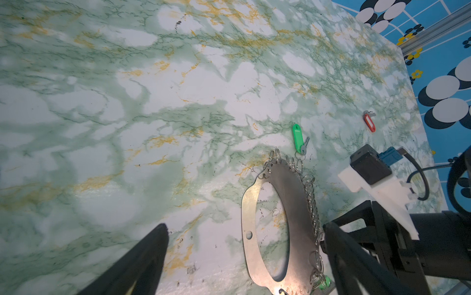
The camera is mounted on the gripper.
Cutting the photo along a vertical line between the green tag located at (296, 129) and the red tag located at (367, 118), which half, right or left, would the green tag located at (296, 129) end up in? left
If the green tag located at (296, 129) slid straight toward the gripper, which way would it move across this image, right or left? left
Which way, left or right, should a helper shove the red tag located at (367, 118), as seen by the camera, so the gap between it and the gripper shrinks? left
